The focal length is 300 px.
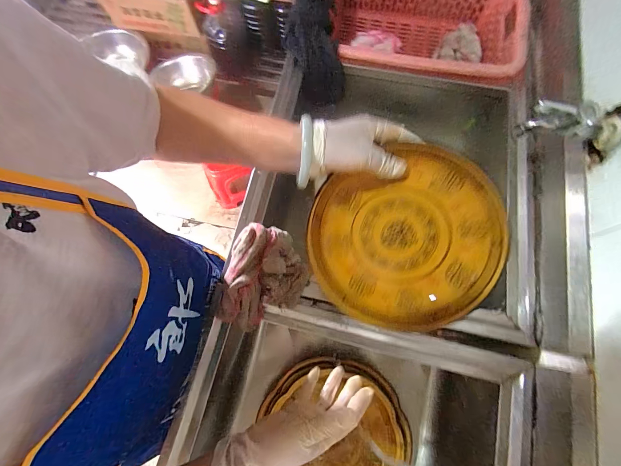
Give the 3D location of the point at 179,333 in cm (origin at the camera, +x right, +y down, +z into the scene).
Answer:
(-13.7, 10.6, 31.2)

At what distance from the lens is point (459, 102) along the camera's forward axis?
0.665 m

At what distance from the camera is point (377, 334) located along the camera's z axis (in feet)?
1.532

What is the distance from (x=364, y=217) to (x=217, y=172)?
100.2 centimetres

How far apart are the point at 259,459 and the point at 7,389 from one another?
0.232 meters

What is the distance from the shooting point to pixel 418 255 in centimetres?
37.6

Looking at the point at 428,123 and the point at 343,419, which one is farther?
the point at 428,123

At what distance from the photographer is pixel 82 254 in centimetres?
20.4

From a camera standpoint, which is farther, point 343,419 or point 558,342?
point 558,342

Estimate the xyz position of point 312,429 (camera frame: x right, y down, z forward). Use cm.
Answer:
(0.2, 20.7, 31.2)

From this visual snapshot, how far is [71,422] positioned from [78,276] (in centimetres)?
9.9

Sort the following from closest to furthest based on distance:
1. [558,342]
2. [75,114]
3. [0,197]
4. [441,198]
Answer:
1. [0,197]
2. [75,114]
3. [441,198]
4. [558,342]

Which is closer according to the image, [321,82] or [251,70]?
[321,82]

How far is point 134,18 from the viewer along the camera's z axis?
4.029 feet

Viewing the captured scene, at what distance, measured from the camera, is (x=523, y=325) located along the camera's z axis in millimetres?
462

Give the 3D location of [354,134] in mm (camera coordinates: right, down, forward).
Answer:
(47, -106, 317)

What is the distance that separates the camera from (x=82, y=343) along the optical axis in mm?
206

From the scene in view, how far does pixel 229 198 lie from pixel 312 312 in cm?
104.8

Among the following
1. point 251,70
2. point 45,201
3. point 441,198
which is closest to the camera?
point 45,201

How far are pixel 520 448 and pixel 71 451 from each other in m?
0.529

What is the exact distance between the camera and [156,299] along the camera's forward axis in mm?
261

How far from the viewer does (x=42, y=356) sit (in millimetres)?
186

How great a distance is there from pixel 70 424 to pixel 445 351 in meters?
0.452
